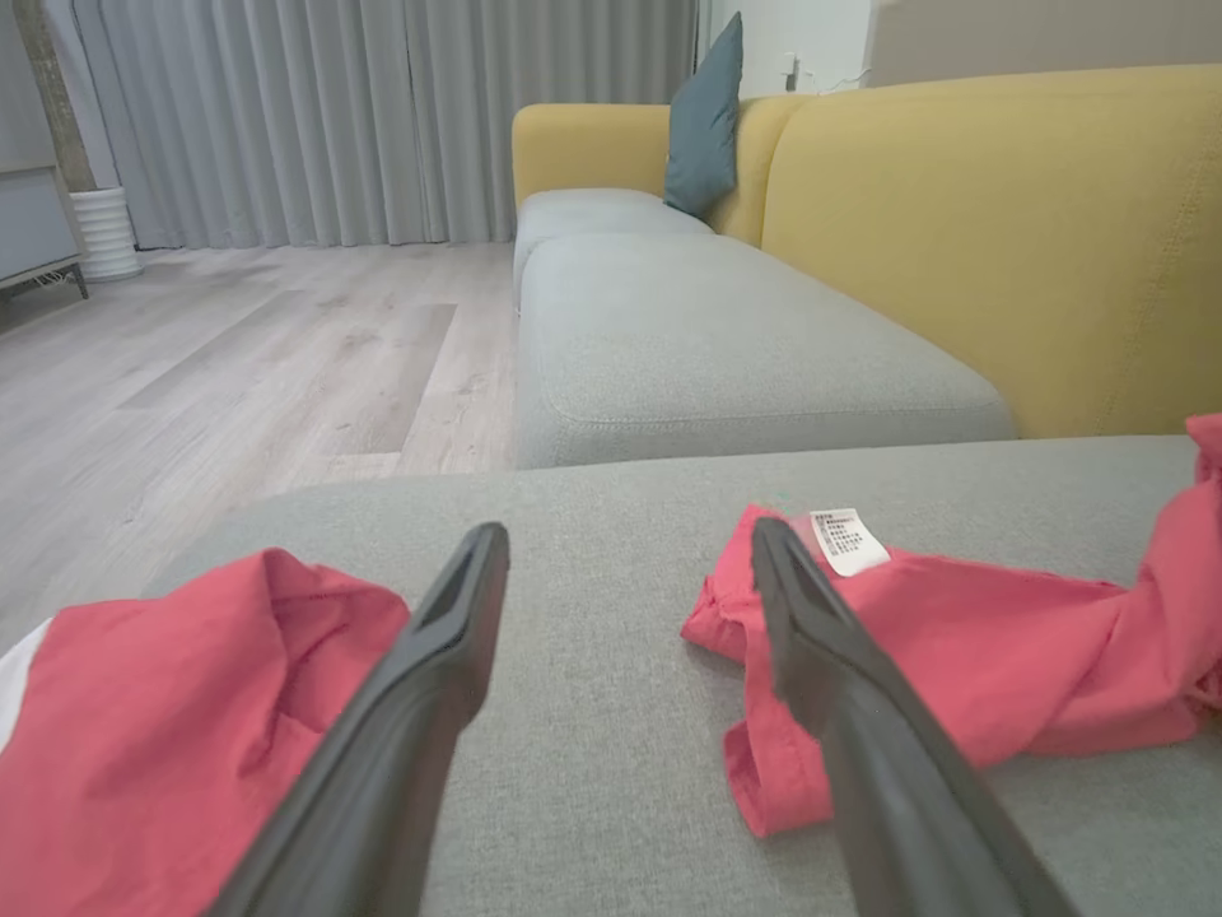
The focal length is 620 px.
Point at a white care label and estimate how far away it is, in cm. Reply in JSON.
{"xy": [849, 545], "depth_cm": 27.2}
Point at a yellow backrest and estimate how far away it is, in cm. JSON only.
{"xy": [1115, 227], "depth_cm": 61.2}
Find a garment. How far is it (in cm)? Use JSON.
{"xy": [113, 755], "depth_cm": 19.5}
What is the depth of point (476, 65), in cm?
313.6
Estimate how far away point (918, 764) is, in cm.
6.2
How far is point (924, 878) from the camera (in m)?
0.054
